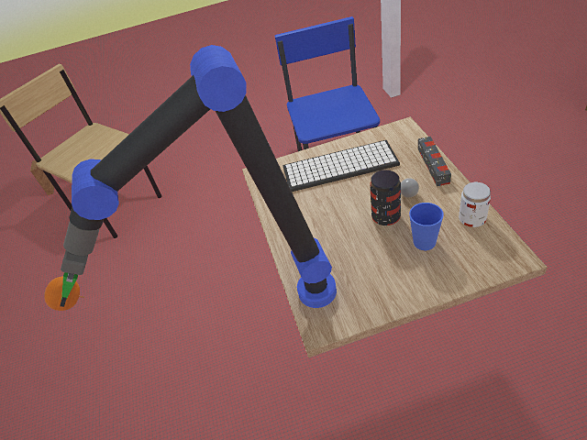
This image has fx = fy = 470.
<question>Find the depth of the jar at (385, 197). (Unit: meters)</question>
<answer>1.25</answer>
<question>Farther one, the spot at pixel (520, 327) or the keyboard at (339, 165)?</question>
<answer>spot at pixel (520, 327)</answer>
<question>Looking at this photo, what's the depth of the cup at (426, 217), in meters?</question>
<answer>1.25</answer>
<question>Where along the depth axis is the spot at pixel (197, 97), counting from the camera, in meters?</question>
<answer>0.74</answer>
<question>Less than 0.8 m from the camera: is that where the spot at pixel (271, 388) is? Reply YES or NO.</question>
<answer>NO</answer>
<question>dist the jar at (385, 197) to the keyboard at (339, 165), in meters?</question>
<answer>0.31</answer>
